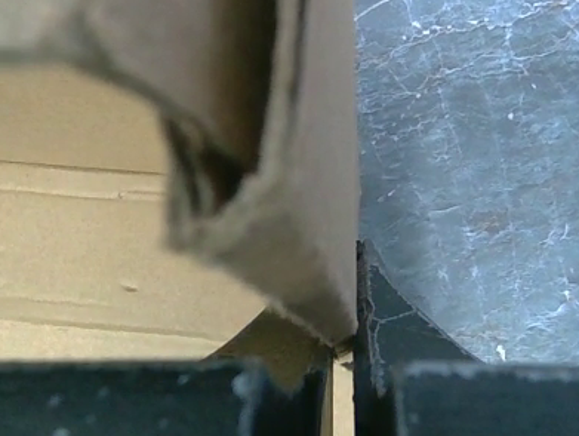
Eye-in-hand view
Estimate the camera's range to the spot at 564,203.
Answer:
The spot at 564,203 lies at roughly 21.3 centimeters from the camera.
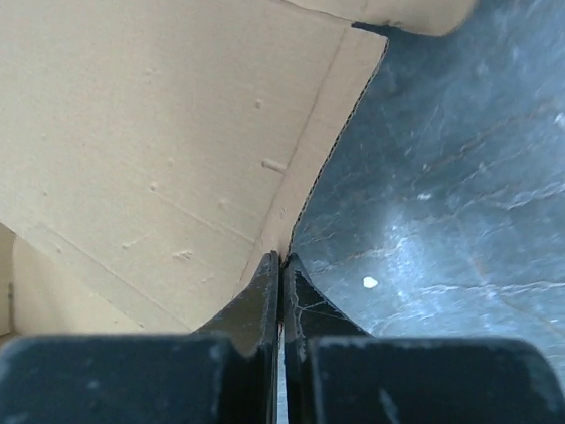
Estimate the camera's range to the spot at 296,280.
Answer:
The spot at 296,280 lies at roughly 11.2 centimeters from the camera.
